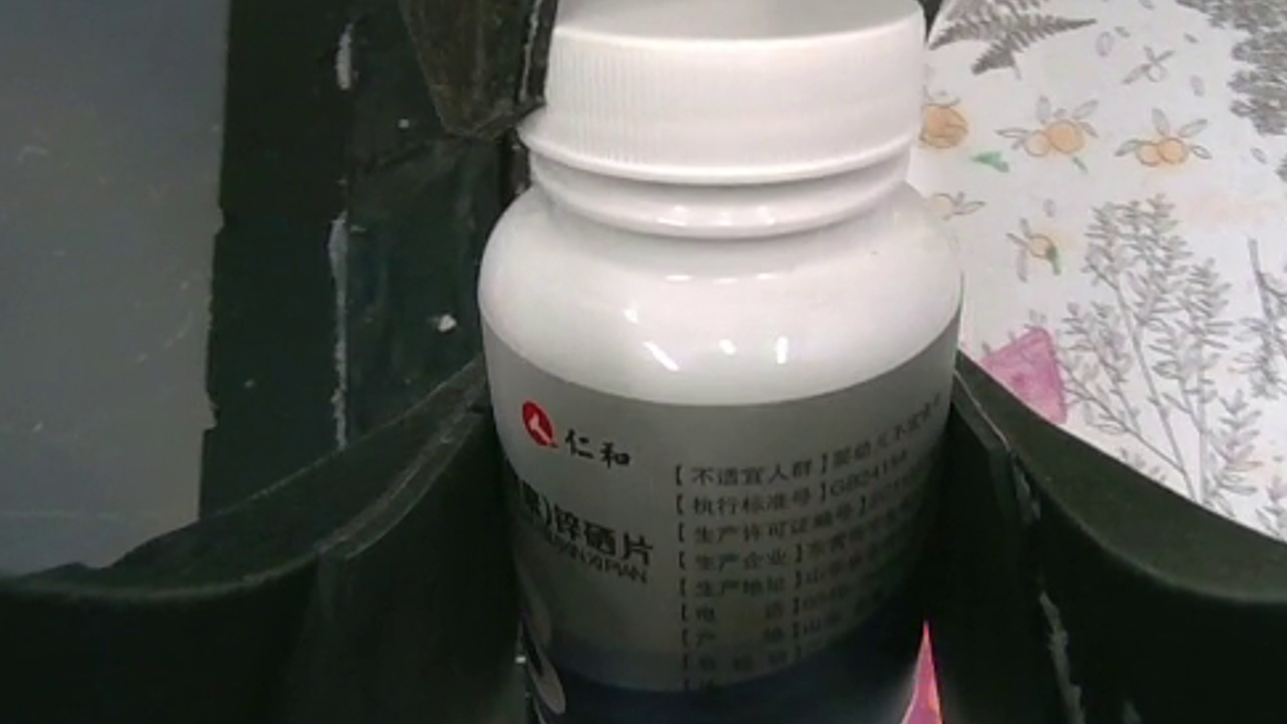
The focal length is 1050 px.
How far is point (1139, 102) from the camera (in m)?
0.371
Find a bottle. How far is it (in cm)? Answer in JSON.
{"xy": [723, 279], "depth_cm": 9.3}
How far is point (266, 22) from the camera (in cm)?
45.2
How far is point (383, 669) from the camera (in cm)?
8.1
